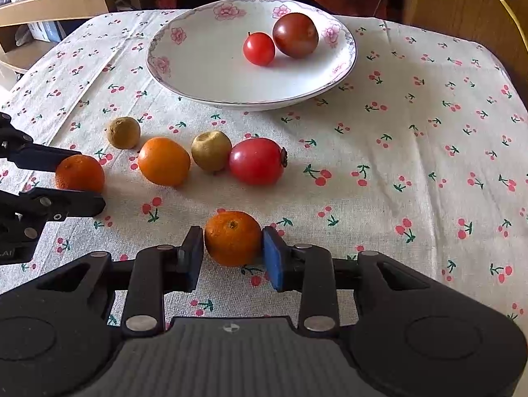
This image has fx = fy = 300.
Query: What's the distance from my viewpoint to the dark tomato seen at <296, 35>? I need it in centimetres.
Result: 24.1 centimetres
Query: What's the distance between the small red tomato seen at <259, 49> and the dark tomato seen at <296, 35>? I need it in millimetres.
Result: 34 millimetres
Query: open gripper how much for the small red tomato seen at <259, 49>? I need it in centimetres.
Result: 2.8 centimetres
